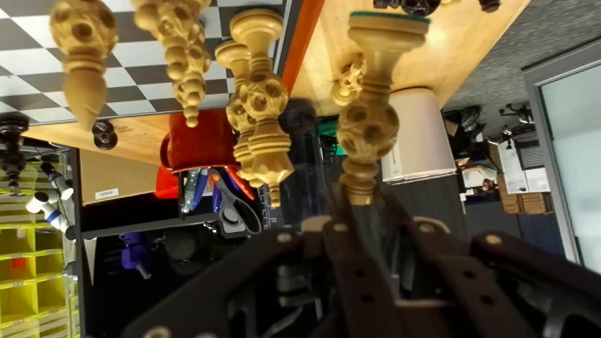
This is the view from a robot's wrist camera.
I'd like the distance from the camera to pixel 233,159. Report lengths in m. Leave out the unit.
0.5
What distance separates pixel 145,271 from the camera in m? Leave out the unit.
1.4
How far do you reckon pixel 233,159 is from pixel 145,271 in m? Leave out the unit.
1.1
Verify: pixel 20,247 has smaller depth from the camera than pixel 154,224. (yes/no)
No
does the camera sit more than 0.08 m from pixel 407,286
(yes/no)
Yes
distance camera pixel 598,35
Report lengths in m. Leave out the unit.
3.7
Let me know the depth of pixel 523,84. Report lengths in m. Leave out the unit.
5.1
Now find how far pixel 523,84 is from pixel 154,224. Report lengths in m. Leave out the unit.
5.2
